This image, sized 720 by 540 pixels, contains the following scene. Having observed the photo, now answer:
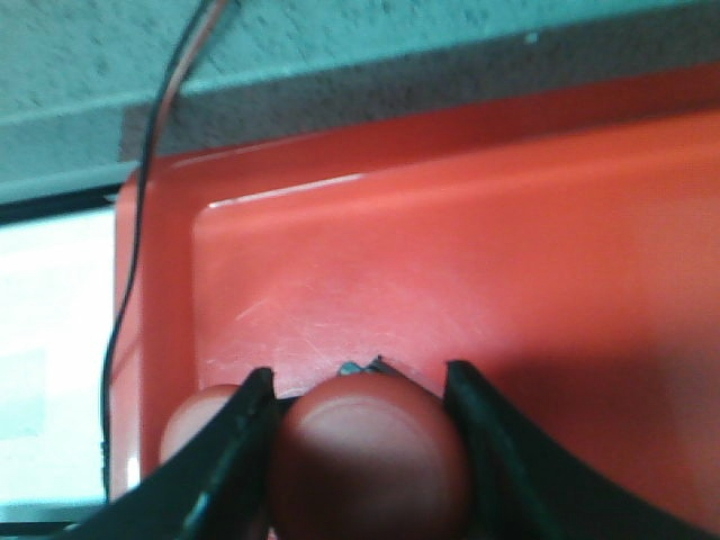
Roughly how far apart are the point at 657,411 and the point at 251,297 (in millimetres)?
176

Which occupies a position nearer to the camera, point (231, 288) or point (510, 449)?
point (510, 449)

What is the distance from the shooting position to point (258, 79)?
182 mm

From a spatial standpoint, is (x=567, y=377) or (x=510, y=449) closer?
(x=510, y=449)

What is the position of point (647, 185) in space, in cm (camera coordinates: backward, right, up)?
(-24.2, 12.6, 3.1)

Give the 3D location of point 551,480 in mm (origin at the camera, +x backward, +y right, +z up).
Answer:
(-71, 25, -28)

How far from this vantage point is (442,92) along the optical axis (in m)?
0.198

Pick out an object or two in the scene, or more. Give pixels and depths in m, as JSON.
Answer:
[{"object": "red dome-capped button", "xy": [368, 457], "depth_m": 0.085}, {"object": "red plastic tray", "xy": [585, 259], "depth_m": 0.238}]

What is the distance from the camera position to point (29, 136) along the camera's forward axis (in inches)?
7.90

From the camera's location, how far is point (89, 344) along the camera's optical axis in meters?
0.269

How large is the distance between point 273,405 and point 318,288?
15.6 centimetres

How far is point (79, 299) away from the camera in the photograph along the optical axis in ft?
0.908

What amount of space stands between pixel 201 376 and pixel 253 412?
6.69 inches

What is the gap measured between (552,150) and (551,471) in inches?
8.03

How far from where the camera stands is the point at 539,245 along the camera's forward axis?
243 mm

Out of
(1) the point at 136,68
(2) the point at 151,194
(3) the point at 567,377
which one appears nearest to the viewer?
(1) the point at 136,68

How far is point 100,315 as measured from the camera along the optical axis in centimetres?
27.2

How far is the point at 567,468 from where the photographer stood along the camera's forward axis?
0.243ft
